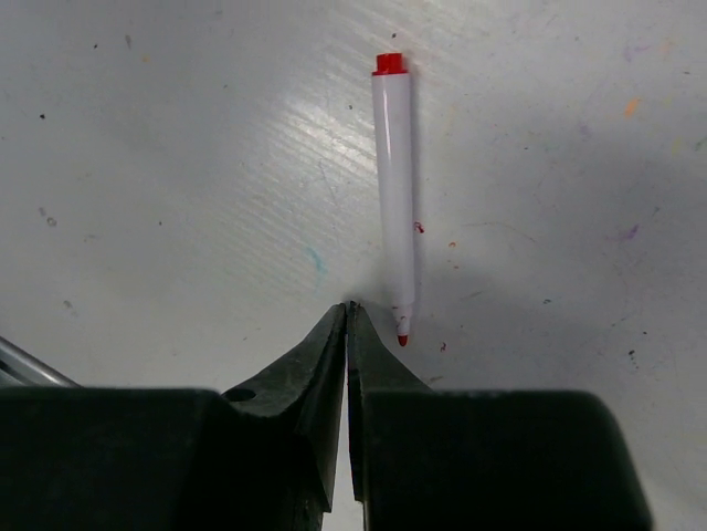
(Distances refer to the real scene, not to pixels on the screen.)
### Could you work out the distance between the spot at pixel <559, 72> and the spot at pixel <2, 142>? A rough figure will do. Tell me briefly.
Straight line: 20 cm.

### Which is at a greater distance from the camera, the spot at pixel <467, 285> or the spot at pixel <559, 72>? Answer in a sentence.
The spot at pixel <467, 285> is the farther one.

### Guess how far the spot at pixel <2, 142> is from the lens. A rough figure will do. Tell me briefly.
17 cm from the camera.

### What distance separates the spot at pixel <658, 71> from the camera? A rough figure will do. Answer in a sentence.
I'd say 10 cm.

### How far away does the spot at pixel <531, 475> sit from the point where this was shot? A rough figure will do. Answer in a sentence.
It's roughly 3 cm from the lens.

